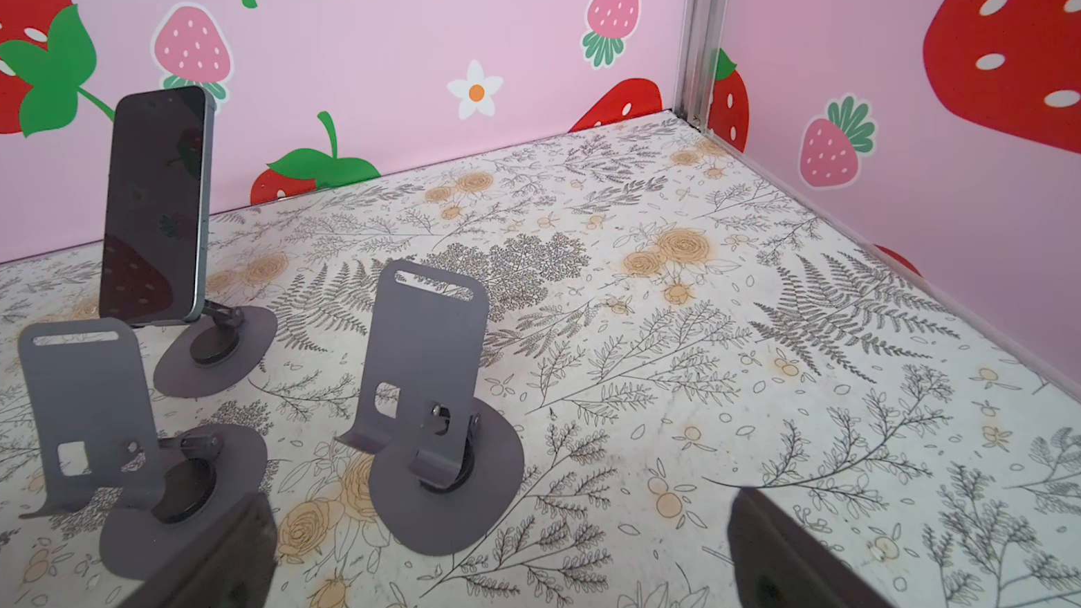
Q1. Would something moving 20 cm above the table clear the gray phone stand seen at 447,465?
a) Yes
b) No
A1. a) Yes

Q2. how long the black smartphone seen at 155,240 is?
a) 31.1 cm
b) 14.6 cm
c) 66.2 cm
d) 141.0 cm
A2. b) 14.6 cm

